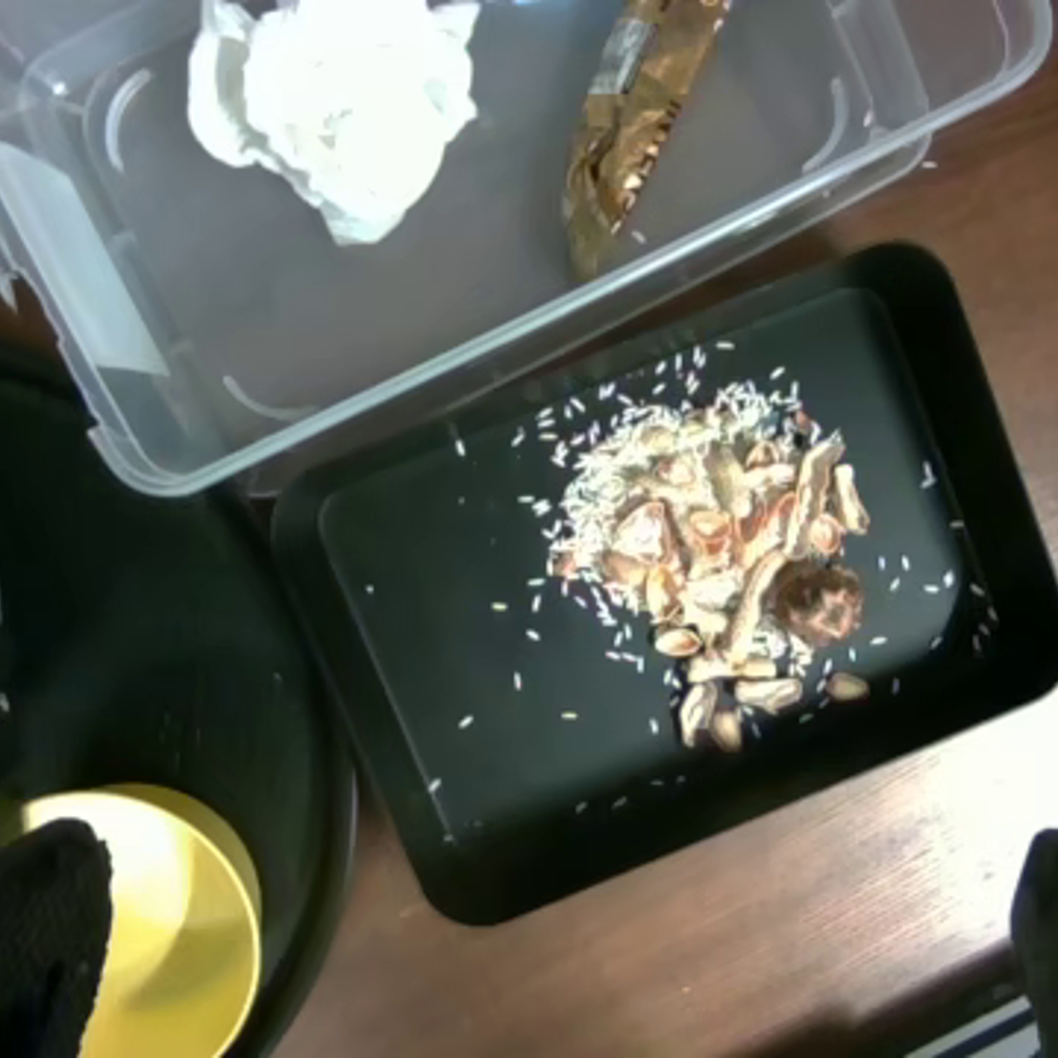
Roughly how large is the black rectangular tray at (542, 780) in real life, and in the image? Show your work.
Real size ≈ 27.6 cm
Edge pixels: (348, 720), (1007, 446)
Size in the image = √((1007 − 348)² + (720 − 446)²) = 714 px
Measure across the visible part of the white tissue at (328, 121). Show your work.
Real size ≈ 9.8 cm
Edge pixels: (189, 121), (468, 121)
Size in the image = 468 − 189 = 279 px
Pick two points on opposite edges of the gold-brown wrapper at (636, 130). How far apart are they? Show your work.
Real size ≈ 3.3 cm
Edge pixels: (587, 106), (663, 143)
Size in the image = √((663 − 587)² + (143 − 106)²) = 85 px
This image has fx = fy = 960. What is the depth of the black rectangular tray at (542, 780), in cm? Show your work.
Distance = focal length × real size / size in the image = 960 × 27.6 / 714 = 37.1 cm
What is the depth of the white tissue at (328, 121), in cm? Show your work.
Distance = focal length × real size / size in the image = 960 × 9.8 / 279 = 33.7 cm
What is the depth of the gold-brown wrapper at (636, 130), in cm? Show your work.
Distance = focal length × real size / size in the image = 960 × 3.3 / 85 = 37.3 cm
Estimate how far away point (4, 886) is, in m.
0.08
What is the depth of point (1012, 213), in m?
0.40
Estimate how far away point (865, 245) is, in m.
0.39
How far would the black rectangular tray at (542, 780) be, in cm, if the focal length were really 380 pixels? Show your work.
Distance = focal length × real size / size in the image = 380 × 27.6 / 714 = 14.7 cm
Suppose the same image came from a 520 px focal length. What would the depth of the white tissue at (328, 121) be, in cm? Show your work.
Distance = focal length × real size / size in the image = 520 × 9.8 / 279 = 18.3 cm
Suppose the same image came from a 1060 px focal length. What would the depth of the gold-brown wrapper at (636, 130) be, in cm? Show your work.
Distance = focal length × real size / size in the image = 1060 × 3.3 / 85 = 41.2 cm
